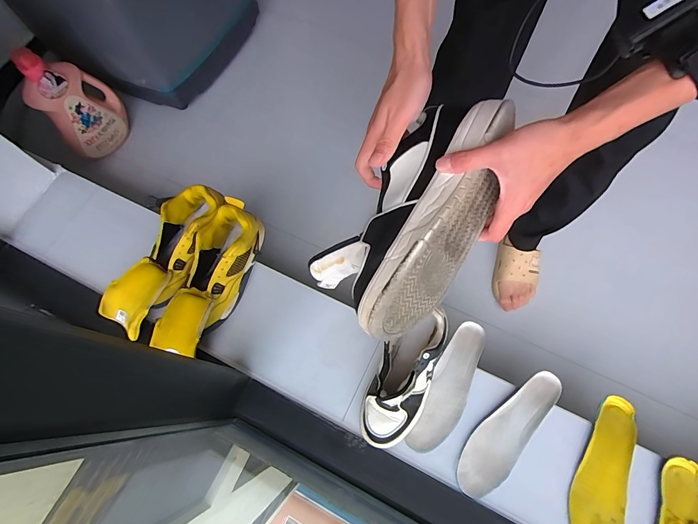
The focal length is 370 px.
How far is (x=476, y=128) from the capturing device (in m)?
0.377

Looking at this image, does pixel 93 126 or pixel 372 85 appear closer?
pixel 93 126

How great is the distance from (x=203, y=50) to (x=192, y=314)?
894 mm

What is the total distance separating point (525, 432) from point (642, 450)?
220mm

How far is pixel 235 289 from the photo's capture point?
0.778 m

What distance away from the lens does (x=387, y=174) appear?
1.360 ft

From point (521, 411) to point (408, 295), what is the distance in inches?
19.84

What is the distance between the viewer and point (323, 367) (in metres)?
0.744

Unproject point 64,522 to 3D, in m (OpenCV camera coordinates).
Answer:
(-1.305, 1.196, 1.686)

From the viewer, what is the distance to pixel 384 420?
0.653 meters

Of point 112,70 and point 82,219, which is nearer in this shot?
point 82,219

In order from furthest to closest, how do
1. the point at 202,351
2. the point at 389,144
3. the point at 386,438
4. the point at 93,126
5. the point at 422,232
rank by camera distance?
the point at 93,126
the point at 202,351
the point at 386,438
the point at 389,144
the point at 422,232

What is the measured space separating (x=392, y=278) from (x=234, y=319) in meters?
0.549

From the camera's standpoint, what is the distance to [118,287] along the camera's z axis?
2.432 ft

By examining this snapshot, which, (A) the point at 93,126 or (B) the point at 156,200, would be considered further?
(A) the point at 93,126

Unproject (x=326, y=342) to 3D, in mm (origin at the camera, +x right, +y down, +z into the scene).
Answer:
(-46, 167, 759)

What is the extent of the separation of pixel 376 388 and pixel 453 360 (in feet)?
0.589

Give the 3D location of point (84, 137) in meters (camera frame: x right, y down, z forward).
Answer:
(-0.753, -0.354, 1.046)

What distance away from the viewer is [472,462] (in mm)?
667

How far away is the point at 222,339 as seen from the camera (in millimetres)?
770

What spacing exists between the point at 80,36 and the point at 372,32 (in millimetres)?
1287

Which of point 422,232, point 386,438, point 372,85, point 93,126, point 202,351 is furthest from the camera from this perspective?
point 372,85

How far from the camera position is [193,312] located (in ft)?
2.415
